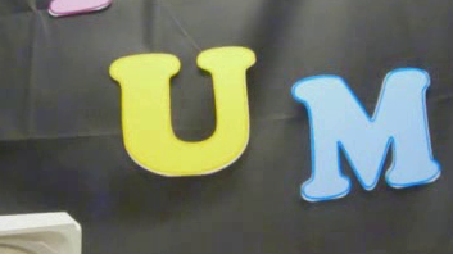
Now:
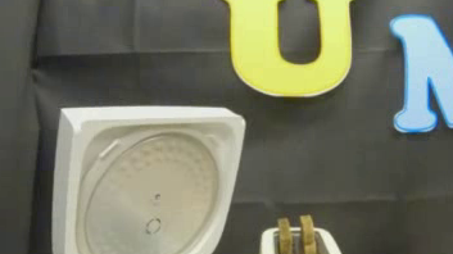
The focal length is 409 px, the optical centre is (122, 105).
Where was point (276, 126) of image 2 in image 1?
[174, 207]
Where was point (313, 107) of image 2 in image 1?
[212, 183]
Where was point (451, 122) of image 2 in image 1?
[367, 184]
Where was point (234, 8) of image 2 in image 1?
[125, 87]
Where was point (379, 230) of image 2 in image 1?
out of view
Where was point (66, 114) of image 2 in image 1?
out of view
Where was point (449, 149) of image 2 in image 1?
[369, 211]
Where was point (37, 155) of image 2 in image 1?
out of view
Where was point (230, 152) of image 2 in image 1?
out of view
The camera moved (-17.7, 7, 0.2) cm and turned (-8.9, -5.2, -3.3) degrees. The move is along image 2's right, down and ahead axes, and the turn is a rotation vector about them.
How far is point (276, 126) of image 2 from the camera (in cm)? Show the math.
In image 1: (174, 207)
Lens distortion: too large to triangulate
Estimated depth ≈ 93.2 cm
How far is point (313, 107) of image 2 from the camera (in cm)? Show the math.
In image 1: (212, 183)
Lens distortion: too large to triangulate
Estimated depth ≈ 90.4 cm
